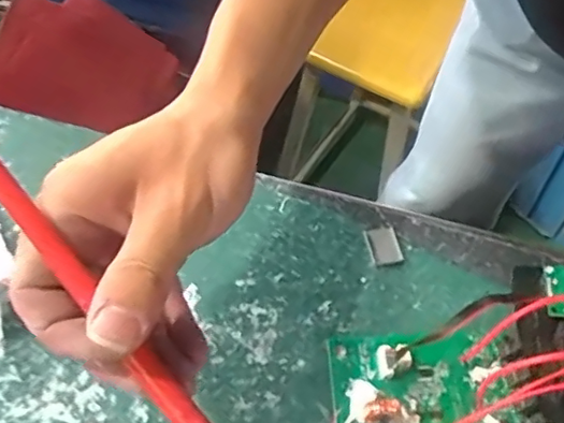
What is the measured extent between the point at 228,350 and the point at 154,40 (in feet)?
3.919

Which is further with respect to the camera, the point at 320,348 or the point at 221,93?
the point at 320,348

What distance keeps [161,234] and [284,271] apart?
132mm

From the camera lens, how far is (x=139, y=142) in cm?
24.7

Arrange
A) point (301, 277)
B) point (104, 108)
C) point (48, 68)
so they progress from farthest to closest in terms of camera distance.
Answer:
1. point (104, 108)
2. point (48, 68)
3. point (301, 277)

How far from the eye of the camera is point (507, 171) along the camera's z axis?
24.28 inches

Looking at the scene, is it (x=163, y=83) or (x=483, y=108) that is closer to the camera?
(x=483, y=108)

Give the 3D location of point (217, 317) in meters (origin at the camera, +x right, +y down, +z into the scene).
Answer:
(-0.034, 0.056, 0.336)

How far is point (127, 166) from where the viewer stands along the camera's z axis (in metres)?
0.242

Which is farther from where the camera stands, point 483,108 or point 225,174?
point 483,108

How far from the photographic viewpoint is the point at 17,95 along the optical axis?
1056 millimetres

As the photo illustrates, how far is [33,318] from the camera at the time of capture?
0.228 metres

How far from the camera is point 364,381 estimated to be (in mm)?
310

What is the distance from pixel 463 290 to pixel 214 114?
0.182 m

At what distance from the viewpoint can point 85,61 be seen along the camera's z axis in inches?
46.49

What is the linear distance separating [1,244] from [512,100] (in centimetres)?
43.1

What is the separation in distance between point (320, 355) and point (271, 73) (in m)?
0.148

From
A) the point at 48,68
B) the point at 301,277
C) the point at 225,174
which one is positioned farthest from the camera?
the point at 48,68

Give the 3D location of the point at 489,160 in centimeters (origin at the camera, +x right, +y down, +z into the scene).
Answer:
(21.0, -5.2, 60.4)

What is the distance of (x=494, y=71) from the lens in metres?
0.531

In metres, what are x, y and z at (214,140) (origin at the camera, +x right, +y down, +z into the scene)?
(-0.028, -0.030, 0.253)

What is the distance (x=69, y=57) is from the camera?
1131 millimetres

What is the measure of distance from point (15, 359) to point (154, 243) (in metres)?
0.141
